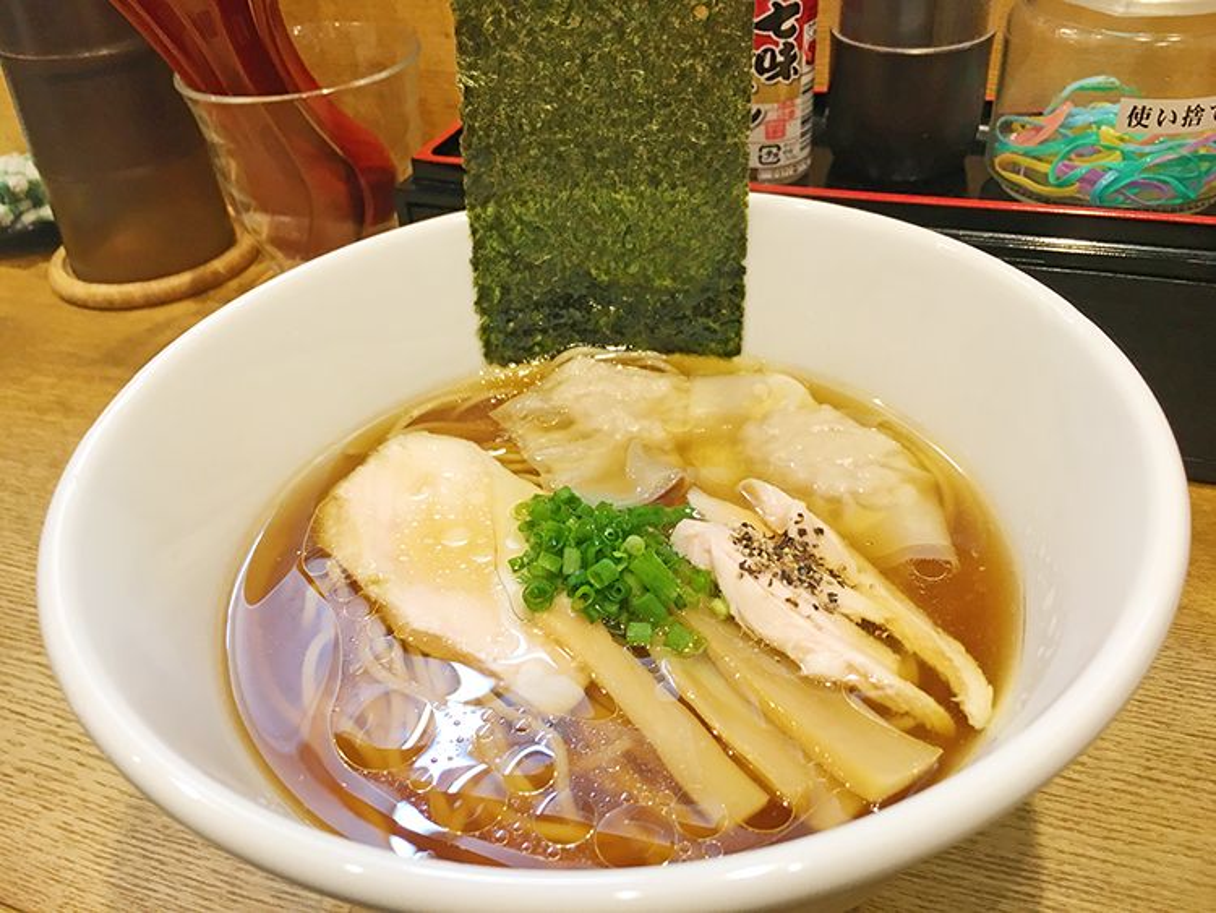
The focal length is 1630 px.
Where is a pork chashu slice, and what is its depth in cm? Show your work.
Pixel: (446, 558)
Edge pixels: (372, 454), (560, 711)
Span in the image = sqrt((560 - 372)^2 + (711 - 454)^2) = 318 px
True span: about 7.5 cm
Depth = focal length * true span / span in the image = 1630 * 7.5 / 318 = 38.4 cm
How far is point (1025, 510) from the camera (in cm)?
36.6
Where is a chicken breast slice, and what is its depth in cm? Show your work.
Pixel: (801, 618)
Edge pixels: (678, 524), (950, 732)
Span in the image = sqrt((950 - 678)^2 + (732 - 524)^2) = 342 px
True span: about 7.4 cm
Depth = focal length * true span / span in the image = 1630 * 7.4 / 342 = 35.3 cm
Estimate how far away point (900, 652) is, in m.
0.35
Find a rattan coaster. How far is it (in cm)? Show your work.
Pixel: (151, 286)
Edge pixels: (52, 291), (256, 258)
Span in the image = sqrt((256 - 52)^2 + (291 - 258)^2) = 207 px
True span: about 7.5 cm
Depth = focal length * true span / span in the image = 1630 * 7.5 / 207 = 59.1 cm
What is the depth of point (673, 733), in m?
0.34
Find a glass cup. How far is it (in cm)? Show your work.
Pixel: (320, 140)
Edge pixels: (252, 234), (404, 23)
Span in the image = sqrt((404 - 252)^2 + (234 - 23)^2) = 260 px
True span: about 8.4 cm
Depth = focal length * true span / span in the image = 1630 * 8.4 / 260 = 52.7 cm
